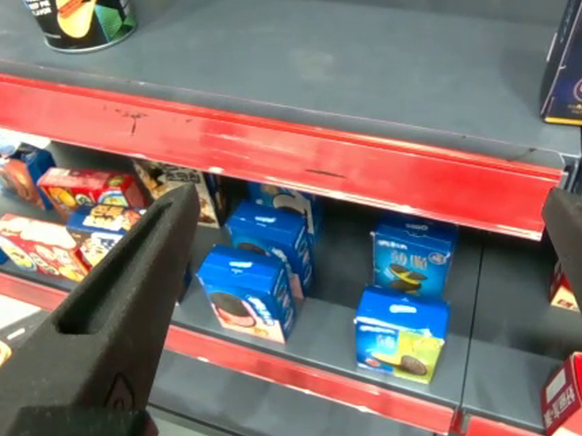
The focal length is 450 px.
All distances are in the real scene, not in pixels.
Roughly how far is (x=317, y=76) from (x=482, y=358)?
0.443 m

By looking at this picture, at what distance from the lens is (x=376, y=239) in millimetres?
546

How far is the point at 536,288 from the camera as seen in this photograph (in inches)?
23.36

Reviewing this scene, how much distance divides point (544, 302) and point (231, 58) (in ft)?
1.710

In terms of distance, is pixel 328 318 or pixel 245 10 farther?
pixel 328 318

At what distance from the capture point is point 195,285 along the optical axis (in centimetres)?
67.1

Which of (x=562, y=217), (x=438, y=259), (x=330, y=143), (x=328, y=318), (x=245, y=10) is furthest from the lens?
(x=328, y=318)

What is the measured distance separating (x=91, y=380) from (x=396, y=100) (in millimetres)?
225

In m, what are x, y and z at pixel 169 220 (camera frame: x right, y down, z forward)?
(-0.027, 0.000, 0.105)

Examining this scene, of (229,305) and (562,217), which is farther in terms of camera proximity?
(229,305)

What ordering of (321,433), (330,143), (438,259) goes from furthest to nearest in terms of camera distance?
(321,433)
(438,259)
(330,143)

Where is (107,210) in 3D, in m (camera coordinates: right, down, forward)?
(-0.232, -0.010, 0.605)

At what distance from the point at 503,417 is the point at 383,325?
0.197 meters

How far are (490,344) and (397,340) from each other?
166mm

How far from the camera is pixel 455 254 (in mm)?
648

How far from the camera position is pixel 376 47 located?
0.299 m

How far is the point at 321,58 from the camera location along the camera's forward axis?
0.299 m

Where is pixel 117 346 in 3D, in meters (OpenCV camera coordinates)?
(-0.029, 0.022, 0.079)

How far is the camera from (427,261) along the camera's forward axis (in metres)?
0.536

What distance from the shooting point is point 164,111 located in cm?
28.7

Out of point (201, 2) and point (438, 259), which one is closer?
point (201, 2)

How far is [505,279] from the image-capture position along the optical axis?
0.610 m

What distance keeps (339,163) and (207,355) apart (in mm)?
490
